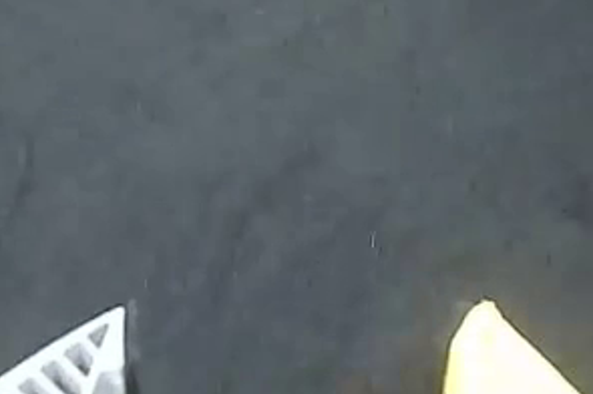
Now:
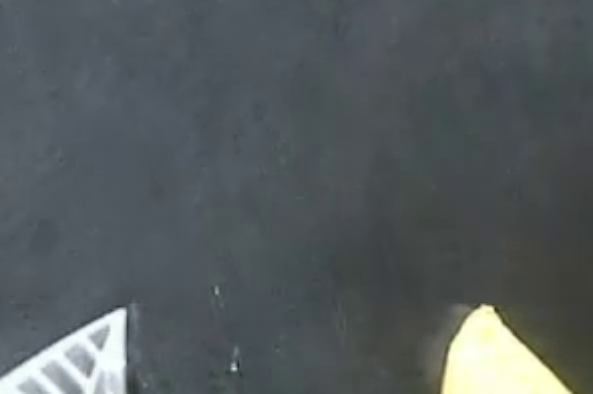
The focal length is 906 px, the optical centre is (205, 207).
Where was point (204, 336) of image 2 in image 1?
out of view
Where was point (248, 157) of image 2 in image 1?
out of view
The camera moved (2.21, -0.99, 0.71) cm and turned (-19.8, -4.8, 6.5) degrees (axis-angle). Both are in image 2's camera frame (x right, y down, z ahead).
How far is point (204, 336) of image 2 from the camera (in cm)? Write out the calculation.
Same point in image 1: out of view, so can't triangulate
Depth ≈ 24.8 cm
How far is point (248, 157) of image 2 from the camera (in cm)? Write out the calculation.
Same point in image 1: out of view, so can't triangulate
Depth ≈ 24.6 cm
